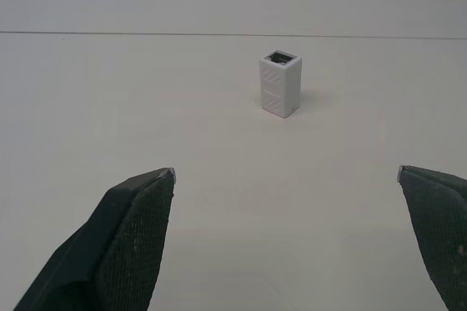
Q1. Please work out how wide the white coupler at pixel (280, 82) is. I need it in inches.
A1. 1 inch

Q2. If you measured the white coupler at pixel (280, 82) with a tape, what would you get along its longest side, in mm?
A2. 43 millimeters

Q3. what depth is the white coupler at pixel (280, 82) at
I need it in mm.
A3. 205 millimeters

